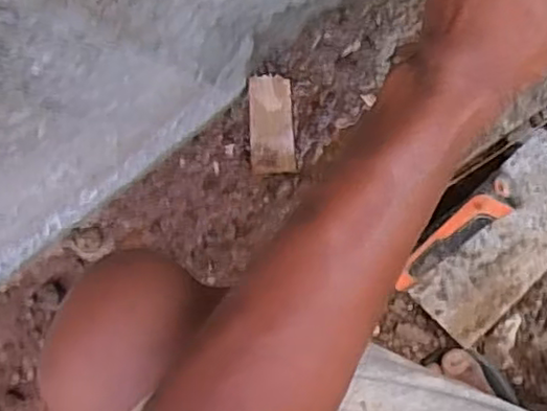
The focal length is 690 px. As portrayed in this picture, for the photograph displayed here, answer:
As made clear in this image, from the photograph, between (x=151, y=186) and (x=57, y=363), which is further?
(x=151, y=186)

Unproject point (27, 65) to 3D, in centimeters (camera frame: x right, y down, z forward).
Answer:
(-11.5, -6.6, 32.9)

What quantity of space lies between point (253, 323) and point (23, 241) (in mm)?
380

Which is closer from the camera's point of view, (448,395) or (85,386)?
(85,386)

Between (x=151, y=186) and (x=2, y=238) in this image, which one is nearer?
(x=2, y=238)

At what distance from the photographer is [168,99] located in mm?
521

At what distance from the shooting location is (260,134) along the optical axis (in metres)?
0.66

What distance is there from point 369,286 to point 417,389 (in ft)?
0.44

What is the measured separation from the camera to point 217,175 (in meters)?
0.69

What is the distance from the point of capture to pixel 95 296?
385 mm

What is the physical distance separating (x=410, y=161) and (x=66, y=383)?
22.0 centimetres

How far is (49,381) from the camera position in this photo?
390mm

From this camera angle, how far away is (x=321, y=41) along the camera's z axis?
2.127ft

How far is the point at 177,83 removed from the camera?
50.2 cm

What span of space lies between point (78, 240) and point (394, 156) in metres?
0.48

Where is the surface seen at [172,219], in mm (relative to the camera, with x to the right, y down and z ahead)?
(-101, 13, 702)

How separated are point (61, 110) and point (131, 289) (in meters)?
0.11

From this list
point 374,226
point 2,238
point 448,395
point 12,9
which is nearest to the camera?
point 12,9

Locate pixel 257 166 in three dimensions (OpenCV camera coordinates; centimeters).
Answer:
(-1.5, -3.7, 66.6)

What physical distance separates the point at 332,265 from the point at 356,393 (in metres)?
0.13

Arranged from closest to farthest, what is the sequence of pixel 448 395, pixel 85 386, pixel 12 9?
pixel 12 9 < pixel 85 386 < pixel 448 395

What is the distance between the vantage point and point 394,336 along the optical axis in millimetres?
682

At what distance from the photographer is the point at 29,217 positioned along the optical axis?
22.66 inches
